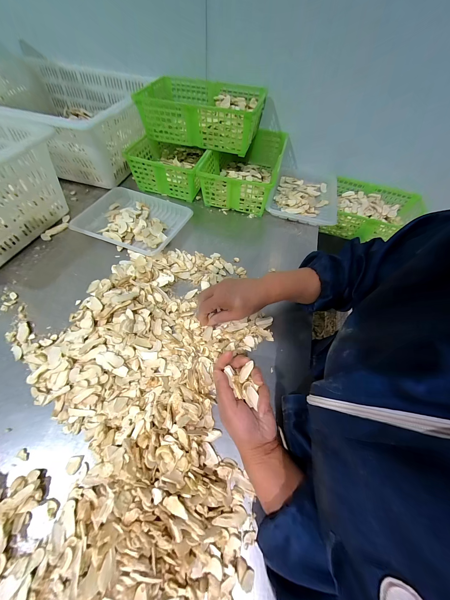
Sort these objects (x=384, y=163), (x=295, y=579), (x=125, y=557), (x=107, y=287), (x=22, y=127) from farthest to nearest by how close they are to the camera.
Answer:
(x=384, y=163), (x=22, y=127), (x=107, y=287), (x=125, y=557), (x=295, y=579)

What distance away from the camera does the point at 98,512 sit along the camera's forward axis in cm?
27.0

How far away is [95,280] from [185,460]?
41.6cm

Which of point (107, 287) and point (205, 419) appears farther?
point (107, 287)

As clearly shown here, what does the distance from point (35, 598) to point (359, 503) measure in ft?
1.283

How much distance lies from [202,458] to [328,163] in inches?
35.69

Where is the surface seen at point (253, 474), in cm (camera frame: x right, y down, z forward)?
(3.9, 23.7, 28.3)

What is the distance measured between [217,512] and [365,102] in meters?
0.844

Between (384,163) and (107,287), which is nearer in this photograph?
(107,287)

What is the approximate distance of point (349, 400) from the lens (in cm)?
19.5

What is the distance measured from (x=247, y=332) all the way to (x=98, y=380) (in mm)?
282

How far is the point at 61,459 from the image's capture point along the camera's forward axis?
31.2 cm

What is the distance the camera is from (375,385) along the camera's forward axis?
0.584 ft

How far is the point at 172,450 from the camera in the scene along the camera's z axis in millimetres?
301

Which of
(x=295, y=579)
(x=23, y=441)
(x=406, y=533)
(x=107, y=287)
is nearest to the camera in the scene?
(x=406, y=533)

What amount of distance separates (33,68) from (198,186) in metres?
0.783

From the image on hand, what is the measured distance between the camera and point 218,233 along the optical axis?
1.968 ft

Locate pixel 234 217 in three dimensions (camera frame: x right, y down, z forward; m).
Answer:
(0.028, -0.252, 0.635)

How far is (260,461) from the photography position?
0.286m

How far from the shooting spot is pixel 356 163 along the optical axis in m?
0.668

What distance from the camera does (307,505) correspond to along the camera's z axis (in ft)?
0.786

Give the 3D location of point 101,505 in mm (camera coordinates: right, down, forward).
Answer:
(-165, 274, 277)

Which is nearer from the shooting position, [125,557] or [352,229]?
[125,557]
